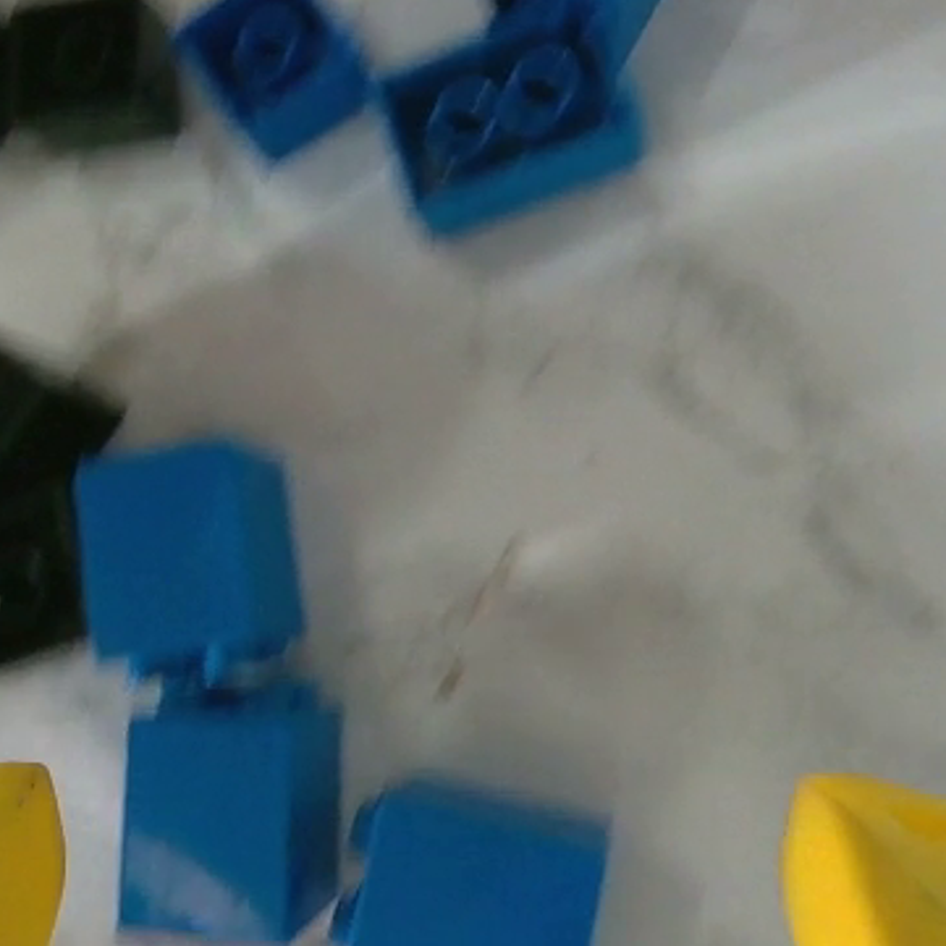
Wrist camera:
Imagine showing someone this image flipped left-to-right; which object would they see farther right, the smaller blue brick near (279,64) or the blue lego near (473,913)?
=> The smaller blue brick.
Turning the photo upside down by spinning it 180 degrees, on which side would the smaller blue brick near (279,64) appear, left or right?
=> Right.
